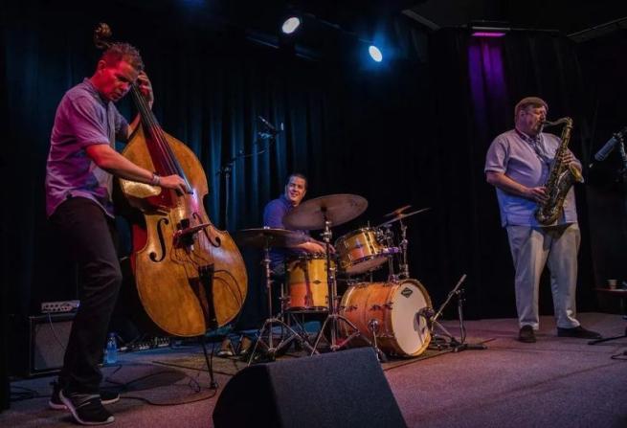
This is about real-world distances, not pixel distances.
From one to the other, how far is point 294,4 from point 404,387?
179 inches

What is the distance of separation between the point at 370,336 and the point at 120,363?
6.83 ft

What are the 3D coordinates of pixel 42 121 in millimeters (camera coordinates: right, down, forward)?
(-2453, -841, 4762)

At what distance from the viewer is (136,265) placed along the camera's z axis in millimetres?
2559

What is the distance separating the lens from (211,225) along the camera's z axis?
2.96m

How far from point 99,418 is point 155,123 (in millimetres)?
1582

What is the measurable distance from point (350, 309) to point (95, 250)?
2.27 m

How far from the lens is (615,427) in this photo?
1990mm

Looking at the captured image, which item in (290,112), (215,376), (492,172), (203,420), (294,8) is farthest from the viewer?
(290,112)

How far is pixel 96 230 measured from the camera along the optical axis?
2584 mm

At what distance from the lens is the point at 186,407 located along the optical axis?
270 centimetres

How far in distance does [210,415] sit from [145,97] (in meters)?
1.87

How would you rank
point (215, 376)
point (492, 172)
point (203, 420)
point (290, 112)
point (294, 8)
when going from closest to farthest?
1. point (203, 420)
2. point (215, 376)
3. point (492, 172)
4. point (294, 8)
5. point (290, 112)

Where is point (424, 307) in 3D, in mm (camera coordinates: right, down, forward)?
(891, 753, 4223)

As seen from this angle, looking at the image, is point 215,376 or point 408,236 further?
point 408,236

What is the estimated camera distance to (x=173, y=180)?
2717 millimetres

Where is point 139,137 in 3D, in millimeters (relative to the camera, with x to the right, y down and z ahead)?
(-987, -434, 2979)

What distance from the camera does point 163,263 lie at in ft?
8.72

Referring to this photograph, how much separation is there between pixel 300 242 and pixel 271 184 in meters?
2.57

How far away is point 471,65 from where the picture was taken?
24.4 ft

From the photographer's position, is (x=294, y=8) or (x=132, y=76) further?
(x=294, y=8)

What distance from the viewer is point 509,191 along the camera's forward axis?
15.0 ft

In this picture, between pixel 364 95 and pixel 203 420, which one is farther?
pixel 364 95
